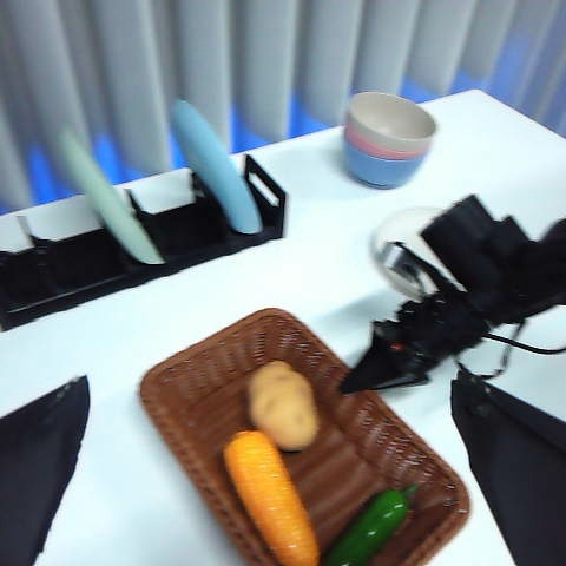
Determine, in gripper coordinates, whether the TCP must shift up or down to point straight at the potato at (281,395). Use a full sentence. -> For pointing at the potato at (281,395), the required vertical shift in the end effector's frame is down.
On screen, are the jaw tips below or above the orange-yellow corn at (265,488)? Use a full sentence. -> The jaw tips appear above the orange-yellow corn at (265,488) in the frame.
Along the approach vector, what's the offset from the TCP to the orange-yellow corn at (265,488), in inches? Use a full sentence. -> For the fingertips to be even with the orange-yellow corn at (265,488), the arm must advance 10.5 in.
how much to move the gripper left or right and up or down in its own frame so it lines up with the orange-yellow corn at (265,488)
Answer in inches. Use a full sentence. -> The sideways and vertical offset from the gripper's axis to the orange-yellow corn at (265,488) is 0.3 in left and 10.4 in down.
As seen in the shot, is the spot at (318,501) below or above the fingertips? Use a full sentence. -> The spot at (318,501) appears below the fingertips in the shot.
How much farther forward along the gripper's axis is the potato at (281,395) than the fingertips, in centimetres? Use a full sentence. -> The forward offset of the potato at (281,395) from the gripper's fingertips along the tool axis is 34.3 cm.
